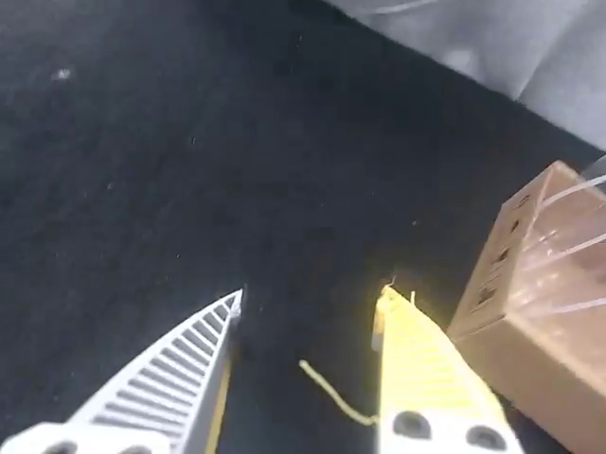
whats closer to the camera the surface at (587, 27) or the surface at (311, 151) the surface at (311, 151)
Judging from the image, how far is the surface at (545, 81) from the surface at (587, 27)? approximately 6.1 cm
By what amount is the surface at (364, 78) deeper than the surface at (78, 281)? approximately 16.1 cm
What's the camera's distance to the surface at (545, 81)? approximately 42.0 cm
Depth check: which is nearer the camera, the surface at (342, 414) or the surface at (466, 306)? the surface at (342, 414)
